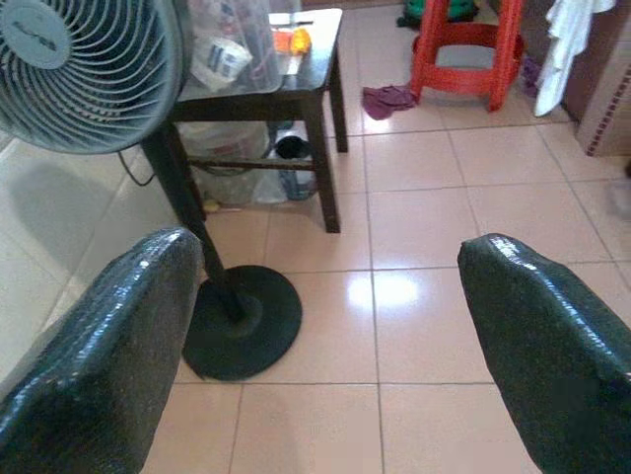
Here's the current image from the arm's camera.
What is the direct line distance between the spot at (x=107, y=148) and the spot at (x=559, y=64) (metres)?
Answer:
1.227
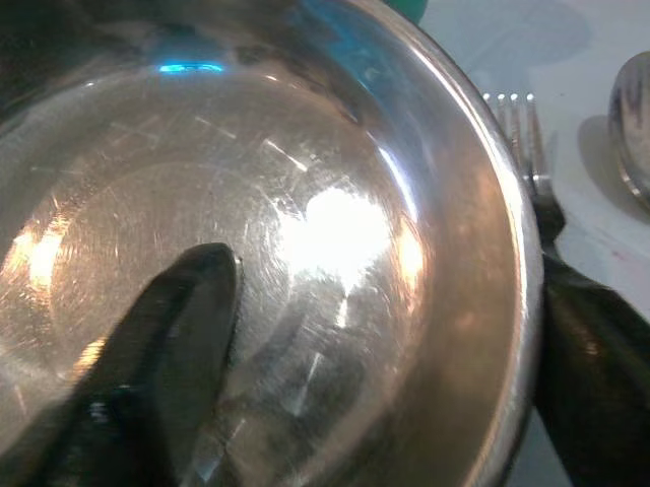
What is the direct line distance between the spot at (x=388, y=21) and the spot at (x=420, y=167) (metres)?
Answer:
0.036
